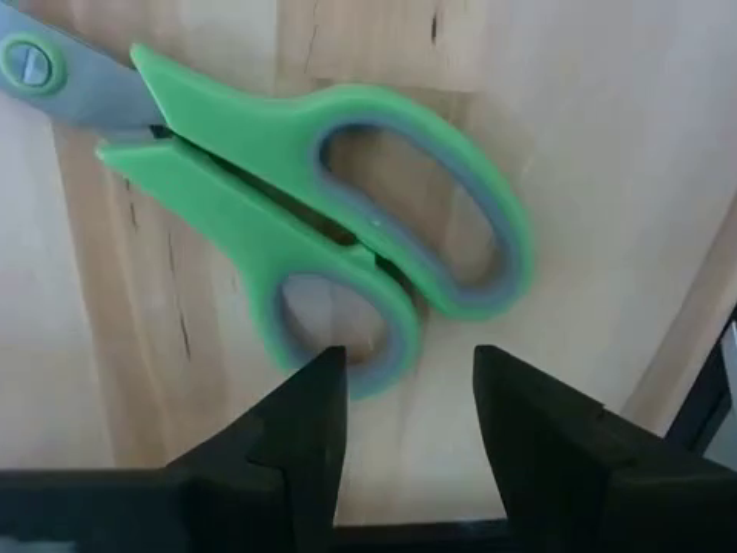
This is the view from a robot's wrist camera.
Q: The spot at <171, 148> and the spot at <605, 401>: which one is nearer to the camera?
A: The spot at <171, 148>
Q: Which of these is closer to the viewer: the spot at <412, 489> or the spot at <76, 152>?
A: The spot at <76, 152>
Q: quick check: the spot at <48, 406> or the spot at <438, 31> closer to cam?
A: The spot at <438, 31>
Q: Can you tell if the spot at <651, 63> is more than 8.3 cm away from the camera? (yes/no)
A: Yes
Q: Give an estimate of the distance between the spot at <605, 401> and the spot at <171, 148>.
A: About 16.1 cm
